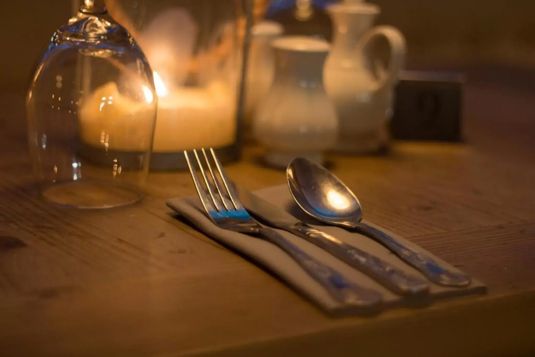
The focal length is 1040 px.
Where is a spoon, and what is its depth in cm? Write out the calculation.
Pixel: (349, 216)
Endpoints: (286, 170), (466, 285)
Span in the image = √((466 − 286)² + (285 − 170)²) = 214 px
Actual span ≈ 12.5 cm
Depth = focal length × actual span / span in the image = 1040 × 12.5 / 214 = 60.7 cm
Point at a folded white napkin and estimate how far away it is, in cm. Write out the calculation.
Pixel: (295, 273)
Endpoints: (167, 202), (483, 292)
Span in the image = √((483 − 167)² + (292 − 202)²) = 329 px
Actual span ≈ 17.2 cm
Depth = focal length × actual span / span in the image = 1040 × 17.2 / 329 = 54.4 cm
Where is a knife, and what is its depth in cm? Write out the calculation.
Pixel: (336, 246)
Endpoints: (235, 185), (427, 293)
Span in the image = √((427 − 235)² + (293 − 185)²) = 220 px
Actual span ≈ 11.5 cm
Depth = focal length × actual span / span in the image = 1040 × 11.5 / 220 = 54.4 cm
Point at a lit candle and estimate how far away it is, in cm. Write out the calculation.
Pixel: (172, 118)
Endpoints: (81, 121), (234, 115)
Span in the image = √((234 − 81)² + (121 − 115)²) = 153 px
Actual span ≈ 10.5 cm
Depth = focal length × actual span / span in the image = 1040 × 10.5 / 153 = 71.4 cm
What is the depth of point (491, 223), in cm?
63.1
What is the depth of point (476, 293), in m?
0.52
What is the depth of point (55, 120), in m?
0.65
